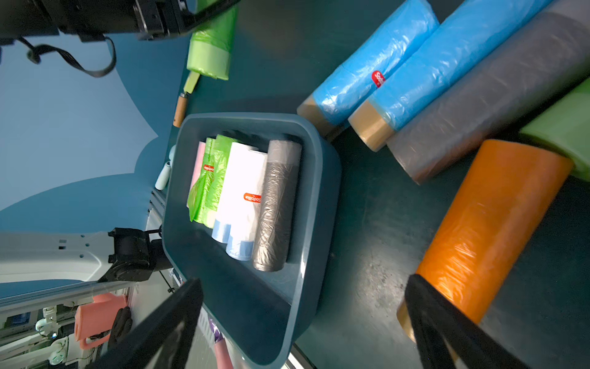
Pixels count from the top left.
Q1. Suppose each object is pasted where the other one was. Is the orange roll located at (517, 174) now to the right or left of the green roll located at (197, 194)?
A1. left

Q2. Viewing this photo on a small screen that starts at the top and scrolls down, which of the dark grey roll located at (494, 106) or the orange roll located at (517, 174) comes into view first?
A2. the dark grey roll

Q3. Suppose the dark grey roll located at (494, 106) gets packed so it sits right over the green roll located at (197, 194). In the photo, does the dark grey roll located at (494, 106) move right or left?
A3. left

Q4. Reading the image line by line, starting at the top like a page of text, which of the orange roll located at (517, 174) or the dark grey roll located at (494, 106) comes earlier?
A4. the dark grey roll

